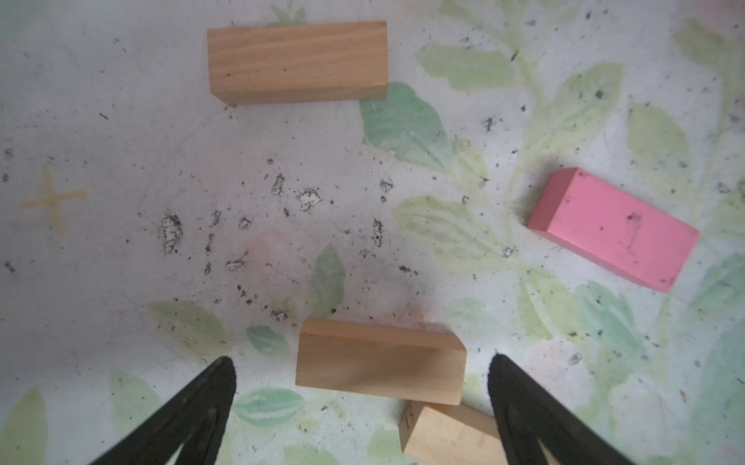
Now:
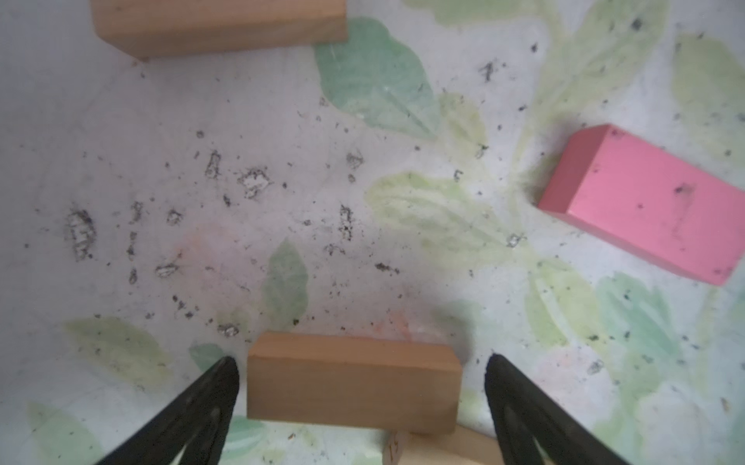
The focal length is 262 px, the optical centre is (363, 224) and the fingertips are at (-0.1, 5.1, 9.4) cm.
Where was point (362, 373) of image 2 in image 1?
[388, 351]
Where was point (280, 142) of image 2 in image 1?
[330, 169]
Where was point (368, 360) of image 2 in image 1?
[393, 341]
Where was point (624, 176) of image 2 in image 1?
[589, 206]
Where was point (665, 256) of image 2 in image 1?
[623, 268]
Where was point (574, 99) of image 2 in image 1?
[554, 146]
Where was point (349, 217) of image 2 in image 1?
[380, 229]
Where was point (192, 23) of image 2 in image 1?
[280, 86]
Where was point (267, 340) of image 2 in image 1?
[312, 323]
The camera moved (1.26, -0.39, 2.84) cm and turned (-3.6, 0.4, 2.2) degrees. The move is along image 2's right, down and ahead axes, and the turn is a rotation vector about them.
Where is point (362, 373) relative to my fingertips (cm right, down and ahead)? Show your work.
In image 1: (388, 351)
Lens distortion: small
With the camera's turn undone = (388, 351) rotated by (3.6, -0.4, -2.2) degrees = (390, 330)
Parallax in y = 330 - 373 = -43 px
Pixels from centre = 330 - 224 = 106 px
Depth = (focal length * move down - pixels from centre * move ahead) / parallax = (262 * (-0.39) - 106 * 2.84) / (-43) = (-102.18 - 301.04) / (-43) = -403.22 / (-43) = 9.4 cm
Right of the camera: about 0.0 cm
Down from the camera: about 5.0 cm
From the fingertips = (right, down, depth) - fingertips = (0.0, 5.0, 9.4) - (-0.1, 5.1, 9.4) = (0.1, -0.1, 0.0) cm
Would the fingertips close on that exact spot? yes
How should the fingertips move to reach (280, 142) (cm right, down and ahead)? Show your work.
In image 1: (330, 169)
Lens distortion: small
With the camera's turn undone = (330, 169) rotated by (3.6, -0.4, -2.2) degrees = (325, 153)
Parallax in x = 325 - 280 = 45 px
Pixels from centre = 325 - 363 = -38 px
Depth = (focal length * move right - pixels from centre * move ahead) / parallax = (262 * 1.26 - (-38) * 2.84) / 45 = (330.12 - (-107.92)) / 45 = 438.04 / 45 = 9.7 cm
Right of the camera: about -3.1 cm
Down from the camera: about -2.8 cm
From the fingertips = (right, down, depth) - fingertips = (-3.1, -2.8, 9.7) - (-0.1, 5.1, 9.4) = (-3.0, -7.9, 0.3) cm
Would the fingertips close on that exact spot? no
